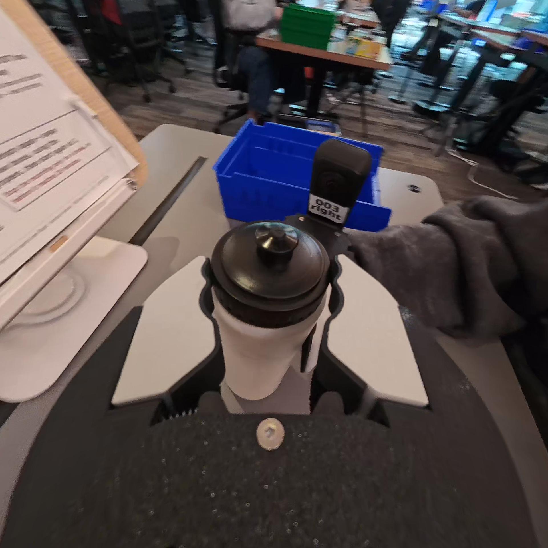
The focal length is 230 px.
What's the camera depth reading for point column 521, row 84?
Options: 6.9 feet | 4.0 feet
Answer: 6.9 feet
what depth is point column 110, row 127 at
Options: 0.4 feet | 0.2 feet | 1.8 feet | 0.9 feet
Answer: 0.9 feet
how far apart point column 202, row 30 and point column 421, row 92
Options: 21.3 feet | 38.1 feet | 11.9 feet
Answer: 11.9 feet
